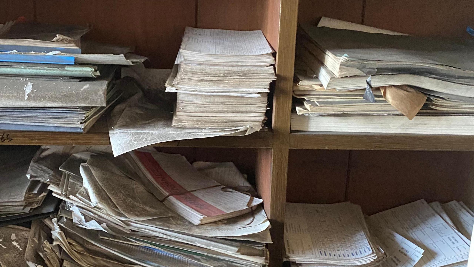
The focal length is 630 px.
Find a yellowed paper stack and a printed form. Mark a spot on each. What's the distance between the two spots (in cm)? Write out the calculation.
Yellowed paper stack: at (221, 78), depth ~ 124.9 cm
Printed form: at (325, 232), depth ~ 149.6 cm
Offset in the image plane ~ 41.9 cm
Depth offset = 149.6 - 124.9 = 24.7 cm
Straight-line distance = sqrt(offset in the image plane**2 + depth offset**2) = sqrt(41.9**2 + 24.7**2) = 48.6 cm
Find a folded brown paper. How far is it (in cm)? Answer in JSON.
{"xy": [404, 99], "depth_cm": 121.7}
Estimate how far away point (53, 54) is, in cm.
126.1
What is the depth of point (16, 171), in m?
1.428
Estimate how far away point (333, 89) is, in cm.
127.6
